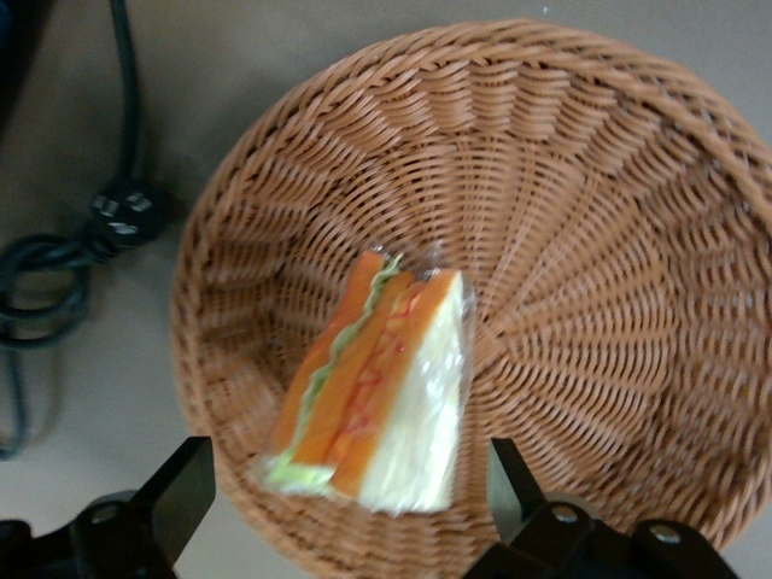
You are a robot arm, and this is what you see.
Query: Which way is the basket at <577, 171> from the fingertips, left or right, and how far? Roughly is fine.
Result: 0.10 m to the right
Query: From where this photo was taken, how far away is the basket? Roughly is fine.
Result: about 0.22 m
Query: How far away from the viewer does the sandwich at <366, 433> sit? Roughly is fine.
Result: about 0.15 m
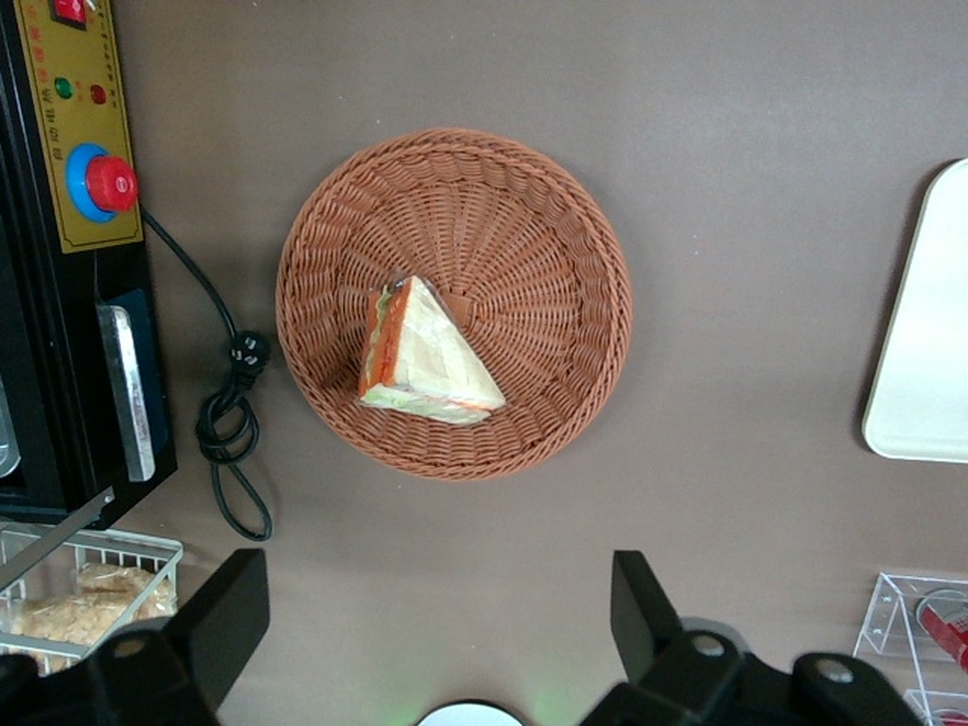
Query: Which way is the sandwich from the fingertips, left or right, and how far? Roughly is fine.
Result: 0.04 m to the left
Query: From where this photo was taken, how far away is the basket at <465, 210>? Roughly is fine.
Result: about 0.49 m
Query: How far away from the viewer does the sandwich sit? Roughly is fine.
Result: about 0.44 m
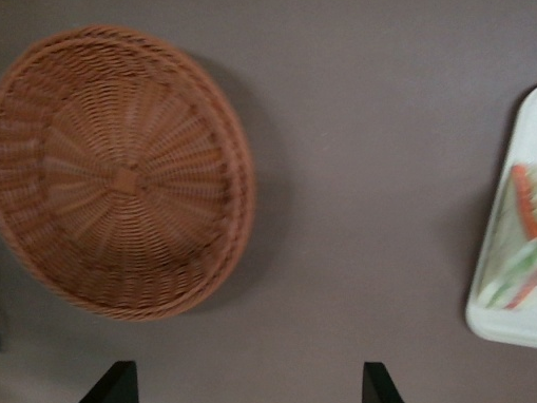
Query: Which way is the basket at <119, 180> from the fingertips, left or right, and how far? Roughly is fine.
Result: 0.16 m to the left
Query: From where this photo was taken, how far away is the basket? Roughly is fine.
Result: about 0.44 m
